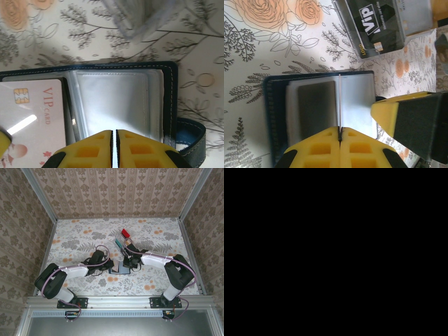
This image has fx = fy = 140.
depth at the pale pink VIP card @ [33, 119]	11 cm
depth at pixel [187, 116]	9 cm
depth at pixel [55, 10]	11 cm
depth at pixel [22, 52]	14 cm
